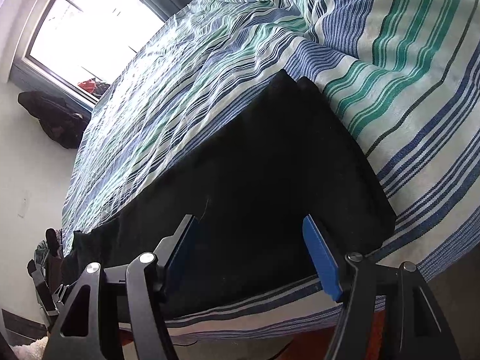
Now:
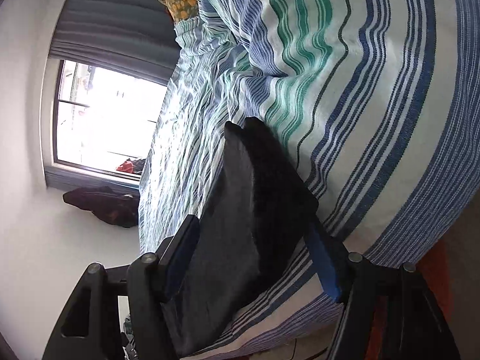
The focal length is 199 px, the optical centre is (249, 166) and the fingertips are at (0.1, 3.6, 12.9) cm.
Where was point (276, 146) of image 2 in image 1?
[338, 121]
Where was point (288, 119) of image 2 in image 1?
[363, 103]
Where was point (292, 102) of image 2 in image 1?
[376, 90]
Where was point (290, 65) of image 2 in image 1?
[374, 54]
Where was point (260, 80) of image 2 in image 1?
[323, 48]
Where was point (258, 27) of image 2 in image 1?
[363, 3]
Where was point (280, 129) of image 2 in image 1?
[353, 109]
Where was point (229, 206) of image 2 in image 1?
[241, 163]
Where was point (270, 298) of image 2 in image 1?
[263, 298]
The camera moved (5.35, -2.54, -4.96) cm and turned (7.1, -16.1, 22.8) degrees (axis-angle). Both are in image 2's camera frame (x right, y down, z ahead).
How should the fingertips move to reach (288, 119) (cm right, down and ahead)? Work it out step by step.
Match in image 1: (363, 103)
Lens distortion: too large to triangulate
Estimated depth ≈ 14.0 cm
Right of the camera = (x − centre x) × depth ÷ focal length = (288 − 249) × 14.0 ÷ 199 = 2.7 cm
Down from the camera = (y − centre y) × depth ÷ focal length = (119 − 166) × 14.0 ÷ 199 = -3.3 cm
From the fingertips = (right, down, depth) − fingertips = (2.7, -3.3, 14.0) − (0.1, 3.6, 12.9) = (2.6, -6.9, 1.1) cm
Would closing now pinch that exact spot? no
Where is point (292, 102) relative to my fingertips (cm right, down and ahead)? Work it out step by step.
Match in image 1: (376, 90)
Lens distortion: too large to triangulate
Estimated depth ≈ 13.5 cm
Right of the camera ≈ 3.1 cm
Down from the camera ≈ -4.6 cm
From the fingertips = (right, down, depth) − fingertips = (3.1, -4.6, 13.5) − (0.1, 3.6, 12.9) = (3.0, -8.2, 0.6) cm
Would closing now pinch that exact spot? no
